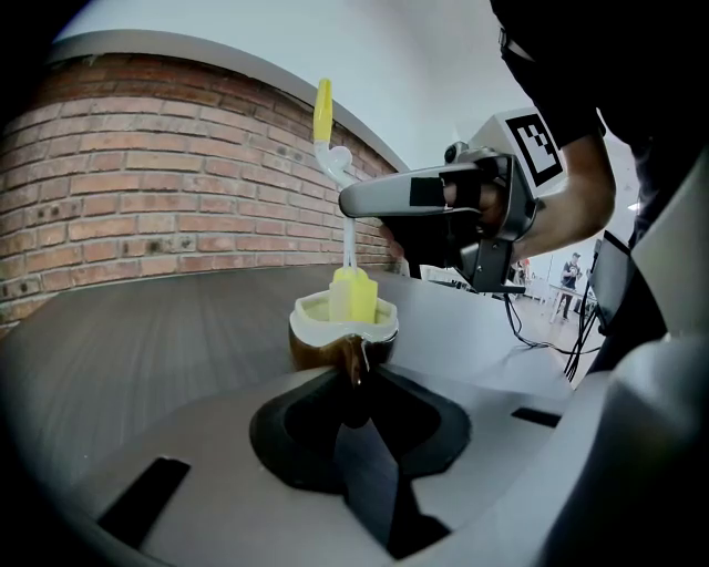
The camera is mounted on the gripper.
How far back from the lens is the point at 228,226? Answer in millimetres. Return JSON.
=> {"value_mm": 429}
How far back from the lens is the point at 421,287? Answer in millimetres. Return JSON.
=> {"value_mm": 550}
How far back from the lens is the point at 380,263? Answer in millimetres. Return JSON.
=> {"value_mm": 1162}
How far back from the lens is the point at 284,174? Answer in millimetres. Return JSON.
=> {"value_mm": 519}
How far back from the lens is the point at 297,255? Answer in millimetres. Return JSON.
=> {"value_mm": 651}
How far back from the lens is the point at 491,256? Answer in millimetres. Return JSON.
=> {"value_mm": 111}
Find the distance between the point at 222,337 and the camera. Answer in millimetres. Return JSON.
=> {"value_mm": 168}
